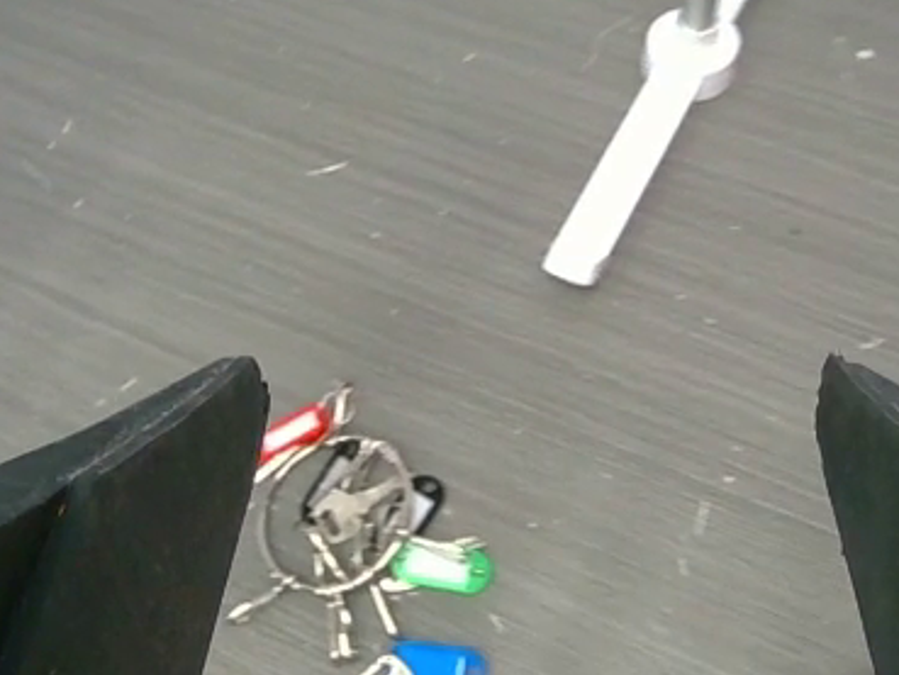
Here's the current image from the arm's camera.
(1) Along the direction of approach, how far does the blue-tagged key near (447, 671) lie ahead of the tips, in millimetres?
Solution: 60 millimetres
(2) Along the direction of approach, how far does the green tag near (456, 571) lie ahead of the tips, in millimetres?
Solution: 105 millimetres
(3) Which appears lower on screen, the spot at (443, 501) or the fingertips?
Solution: The spot at (443, 501)
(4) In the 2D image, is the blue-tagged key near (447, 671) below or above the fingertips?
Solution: Below
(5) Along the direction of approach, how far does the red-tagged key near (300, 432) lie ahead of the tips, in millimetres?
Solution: 180 millimetres
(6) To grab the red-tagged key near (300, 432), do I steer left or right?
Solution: Left
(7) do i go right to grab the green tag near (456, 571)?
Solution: No
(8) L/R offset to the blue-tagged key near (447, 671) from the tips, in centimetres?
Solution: Left 4.6 centimetres
